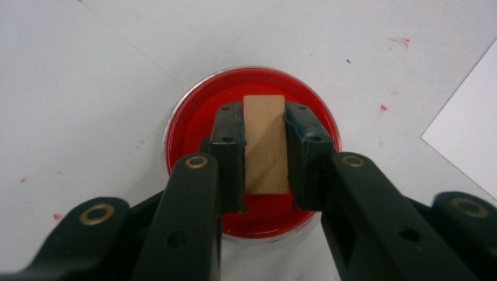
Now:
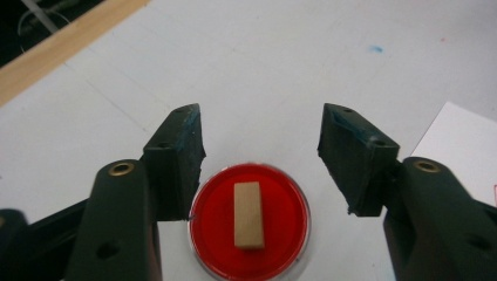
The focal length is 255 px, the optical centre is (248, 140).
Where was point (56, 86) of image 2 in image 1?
out of view
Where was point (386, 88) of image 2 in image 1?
out of view
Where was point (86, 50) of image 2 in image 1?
out of view
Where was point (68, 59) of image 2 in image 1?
out of view
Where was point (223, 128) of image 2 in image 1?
[213, 14]
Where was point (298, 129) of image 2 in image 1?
[323, 28]
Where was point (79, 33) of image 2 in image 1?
out of view
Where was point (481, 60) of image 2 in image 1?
out of view
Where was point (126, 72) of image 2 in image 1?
out of view
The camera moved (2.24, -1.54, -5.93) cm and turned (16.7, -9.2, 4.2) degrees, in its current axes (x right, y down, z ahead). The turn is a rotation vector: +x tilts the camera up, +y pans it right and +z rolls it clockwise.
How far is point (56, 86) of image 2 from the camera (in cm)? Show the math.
Match in image 1: out of view, so can't triangulate
Depth by eye ≈ 26.8 cm
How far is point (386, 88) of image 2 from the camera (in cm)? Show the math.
Match in image 1: out of view, so can't triangulate
Depth by eye ≈ 21.6 cm
